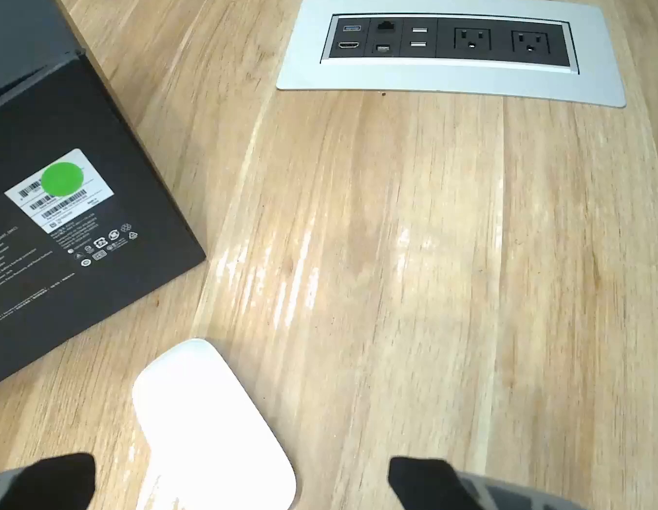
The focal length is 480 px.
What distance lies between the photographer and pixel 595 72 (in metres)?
0.351

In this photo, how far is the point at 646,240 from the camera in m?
0.279

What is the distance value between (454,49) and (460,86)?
0.135 ft

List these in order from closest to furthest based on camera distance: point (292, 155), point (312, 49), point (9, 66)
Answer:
point (9, 66)
point (292, 155)
point (312, 49)

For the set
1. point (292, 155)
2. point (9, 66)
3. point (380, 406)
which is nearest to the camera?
point (9, 66)

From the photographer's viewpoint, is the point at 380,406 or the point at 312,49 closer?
the point at 380,406

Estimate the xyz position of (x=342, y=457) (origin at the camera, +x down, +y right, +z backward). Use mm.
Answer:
(100, 9, -229)

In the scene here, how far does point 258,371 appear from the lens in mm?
258

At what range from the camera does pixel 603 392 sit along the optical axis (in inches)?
9.28

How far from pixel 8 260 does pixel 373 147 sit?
0.234m

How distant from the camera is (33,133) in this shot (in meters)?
0.173

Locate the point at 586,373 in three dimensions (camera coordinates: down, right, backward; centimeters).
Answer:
(5.7, 13.2, -24.2)

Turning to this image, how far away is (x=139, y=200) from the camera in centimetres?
23.0

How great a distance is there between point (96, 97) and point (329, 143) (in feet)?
0.598

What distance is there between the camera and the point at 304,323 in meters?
0.271

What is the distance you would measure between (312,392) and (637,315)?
0.582 feet

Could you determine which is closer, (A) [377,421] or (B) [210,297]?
(A) [377,421]

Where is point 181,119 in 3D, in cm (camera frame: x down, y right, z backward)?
(-10.9, -11.3, -37.1)

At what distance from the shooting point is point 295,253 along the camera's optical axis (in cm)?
29.5

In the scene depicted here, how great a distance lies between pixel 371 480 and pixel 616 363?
13.8 cm

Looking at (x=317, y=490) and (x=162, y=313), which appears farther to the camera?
(x=162, y=313)

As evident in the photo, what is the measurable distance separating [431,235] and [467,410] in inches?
4.11

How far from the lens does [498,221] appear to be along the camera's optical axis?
0.293 m
